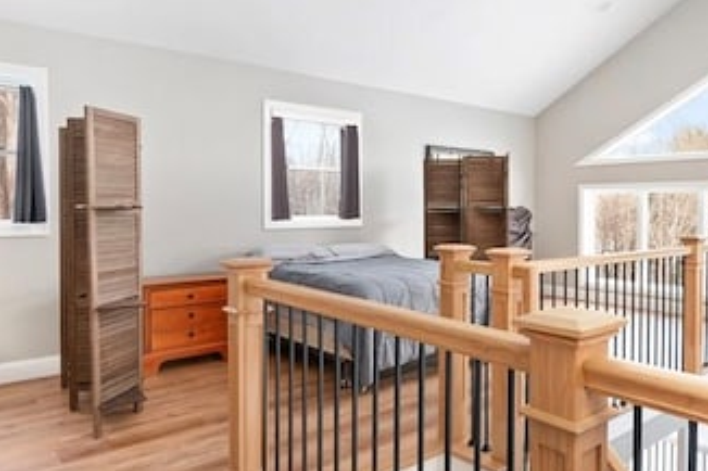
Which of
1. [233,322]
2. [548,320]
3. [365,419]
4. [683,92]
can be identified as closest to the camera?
[548,320]

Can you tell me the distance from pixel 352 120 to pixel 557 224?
296cm

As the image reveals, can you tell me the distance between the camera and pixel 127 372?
13.3ft

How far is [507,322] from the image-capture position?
9.80 feet

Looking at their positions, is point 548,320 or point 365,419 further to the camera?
point 365,419

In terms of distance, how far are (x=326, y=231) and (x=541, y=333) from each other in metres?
5.00

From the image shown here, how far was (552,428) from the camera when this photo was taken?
1.23m

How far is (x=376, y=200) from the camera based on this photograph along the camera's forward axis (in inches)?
257

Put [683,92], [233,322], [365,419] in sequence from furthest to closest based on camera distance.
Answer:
[683,92]
[365,419]
[233,322]

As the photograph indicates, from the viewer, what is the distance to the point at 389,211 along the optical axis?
6.63 metres

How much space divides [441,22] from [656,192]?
306cm

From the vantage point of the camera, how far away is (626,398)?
110cm

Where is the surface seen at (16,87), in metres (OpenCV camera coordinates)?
(-2.23, -1.05, 4.71)

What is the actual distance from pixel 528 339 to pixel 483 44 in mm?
5026

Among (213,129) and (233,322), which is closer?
(233,322)

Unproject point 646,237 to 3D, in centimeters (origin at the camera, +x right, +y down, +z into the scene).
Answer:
(324, 4, 652)

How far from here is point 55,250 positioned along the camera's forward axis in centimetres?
487

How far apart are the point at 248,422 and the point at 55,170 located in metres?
2.94

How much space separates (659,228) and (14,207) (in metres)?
5.78

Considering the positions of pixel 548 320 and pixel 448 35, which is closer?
pixel 548 320

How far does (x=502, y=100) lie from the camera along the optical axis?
705 centimetres

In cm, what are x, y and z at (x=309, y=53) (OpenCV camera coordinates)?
(-37, -163, 555)

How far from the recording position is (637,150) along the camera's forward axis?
6498 millimetres
